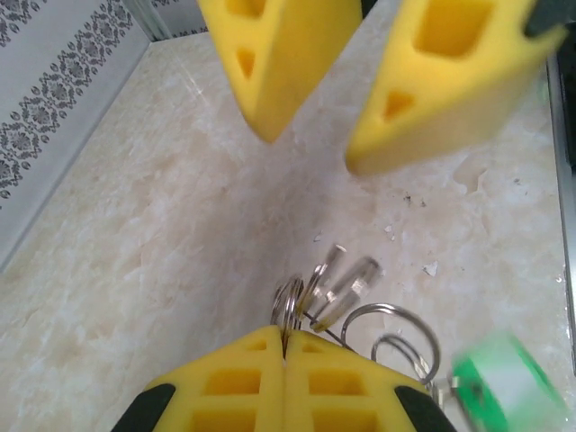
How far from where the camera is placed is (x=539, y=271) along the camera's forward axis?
0.949 feet

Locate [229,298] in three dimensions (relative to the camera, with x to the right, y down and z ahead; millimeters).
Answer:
(-56, 85, 378)

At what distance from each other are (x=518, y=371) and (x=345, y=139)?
0.291 m

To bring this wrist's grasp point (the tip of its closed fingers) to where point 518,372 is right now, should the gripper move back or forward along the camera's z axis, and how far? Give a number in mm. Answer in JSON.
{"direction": "forward", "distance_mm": 165}

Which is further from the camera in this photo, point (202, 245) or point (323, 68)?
point (202, 245)

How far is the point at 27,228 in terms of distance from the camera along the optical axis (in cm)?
58.1

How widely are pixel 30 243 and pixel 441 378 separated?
0.597 meters

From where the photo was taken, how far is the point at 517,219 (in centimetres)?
31.6

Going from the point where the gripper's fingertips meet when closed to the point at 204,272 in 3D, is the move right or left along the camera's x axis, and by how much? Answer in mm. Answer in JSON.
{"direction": "left", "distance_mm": 89}

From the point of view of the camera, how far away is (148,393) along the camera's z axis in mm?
62

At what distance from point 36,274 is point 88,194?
0.455ft

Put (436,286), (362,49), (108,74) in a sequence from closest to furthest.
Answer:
(436,286)
(362,49)
(108,74)

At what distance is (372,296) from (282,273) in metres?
0.096

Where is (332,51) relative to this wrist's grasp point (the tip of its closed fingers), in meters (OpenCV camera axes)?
(0.014, -0.084, 0.010)

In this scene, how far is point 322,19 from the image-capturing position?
0.296 ft

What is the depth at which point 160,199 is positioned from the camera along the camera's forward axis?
0.497 m

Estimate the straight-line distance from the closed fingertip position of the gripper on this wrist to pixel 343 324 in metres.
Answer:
0.244

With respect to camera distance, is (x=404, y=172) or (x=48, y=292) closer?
(x=404, y=172)

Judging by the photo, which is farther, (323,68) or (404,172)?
(404,172)

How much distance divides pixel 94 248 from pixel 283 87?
48.9 centimetres

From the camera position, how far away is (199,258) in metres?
0.419

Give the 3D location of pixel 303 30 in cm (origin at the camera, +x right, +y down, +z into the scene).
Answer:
(0.5, -4.5, 8.3)

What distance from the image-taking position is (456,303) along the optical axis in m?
0.298

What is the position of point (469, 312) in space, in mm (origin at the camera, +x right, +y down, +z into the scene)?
(155, 78, 291)

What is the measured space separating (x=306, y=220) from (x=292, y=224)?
0.016 m

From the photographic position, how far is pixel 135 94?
680mm

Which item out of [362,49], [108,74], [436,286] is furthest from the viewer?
[108,74]
